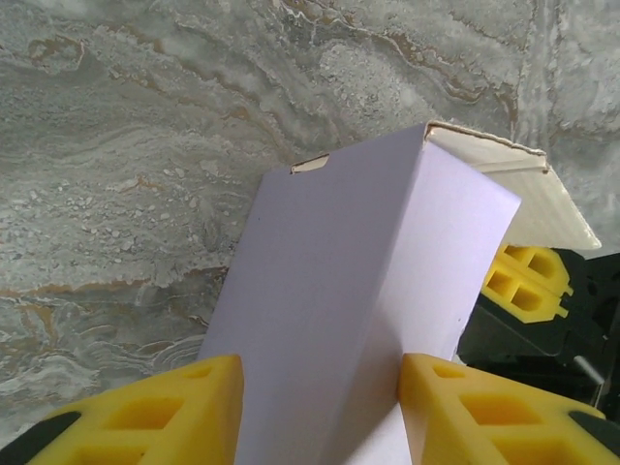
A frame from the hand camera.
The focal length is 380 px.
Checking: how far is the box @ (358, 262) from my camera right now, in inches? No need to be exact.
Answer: Approximately 4 inches
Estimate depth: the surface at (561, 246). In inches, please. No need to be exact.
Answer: Approximately 5 inches
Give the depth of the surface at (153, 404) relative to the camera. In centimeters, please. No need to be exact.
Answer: Approximately 7 centimeters
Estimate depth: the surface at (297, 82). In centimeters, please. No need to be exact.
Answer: Approximately 22 centimeters
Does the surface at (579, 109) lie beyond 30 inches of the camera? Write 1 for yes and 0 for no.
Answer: 0
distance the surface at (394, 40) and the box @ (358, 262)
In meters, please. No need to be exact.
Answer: Approximately 0.20 meters
